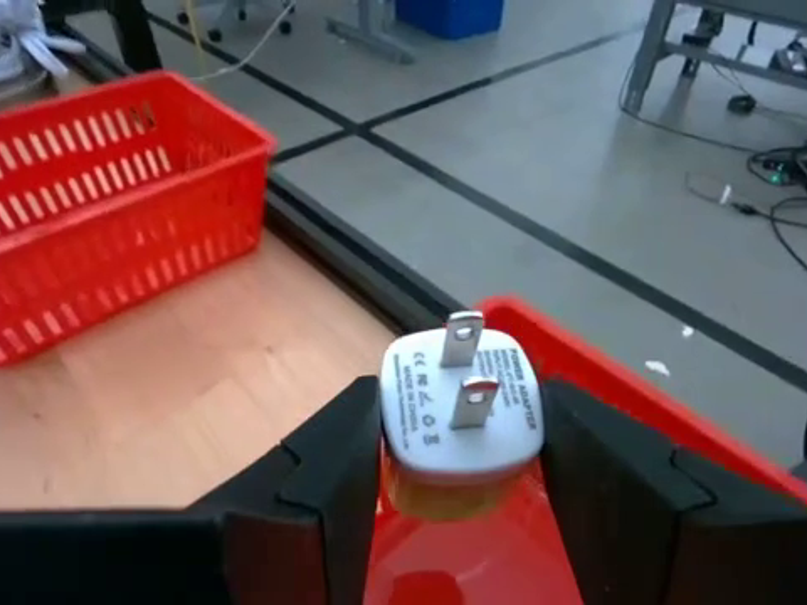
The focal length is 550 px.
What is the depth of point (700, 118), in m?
2.50
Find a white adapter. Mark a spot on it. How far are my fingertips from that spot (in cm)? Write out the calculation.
Where the fingertips would meet: at (456, 400), depth ≈ 10.9 cm
White adapter: at (459, 387), depth ≈ 9.2 cm
Ahead = object depth - fingertip depth = 9.2 - 10.9 = -1.7 cm
Right of the fingertips ≈ -0.1 cm
Down from the fingertips ≈ -0.5 cm
Straight-line distance = √(ahead² + right² + down²) = √((-1.7)² + (-0.1)² + (-0.5)²) = 1.8 cm
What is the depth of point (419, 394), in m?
0.10
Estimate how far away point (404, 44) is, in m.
2.96
